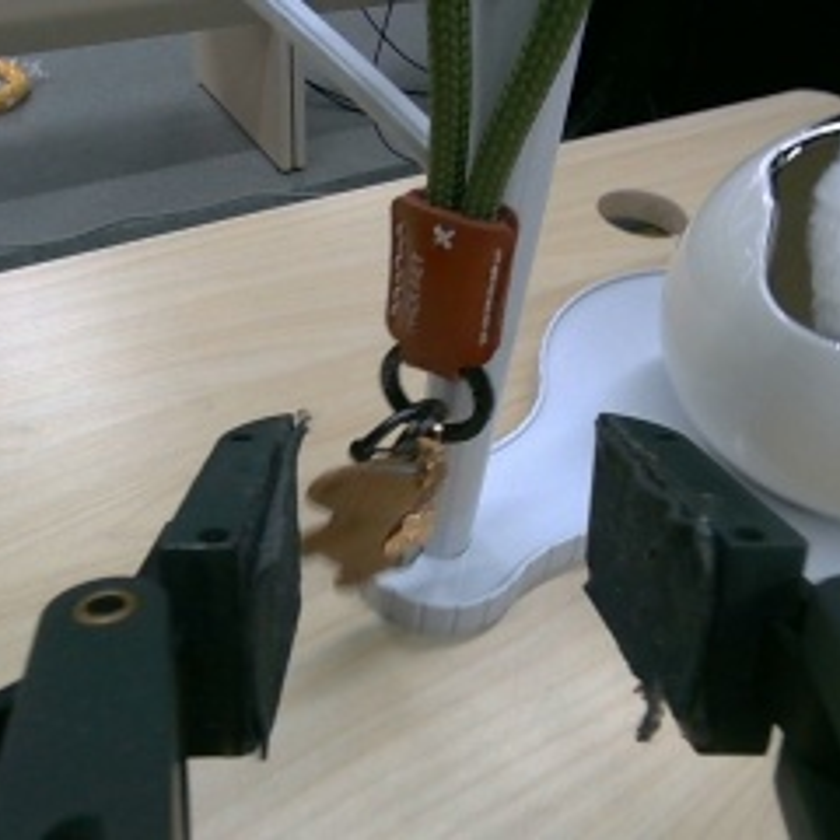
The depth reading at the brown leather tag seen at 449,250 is 138 mm.
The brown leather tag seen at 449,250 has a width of 22 mm.
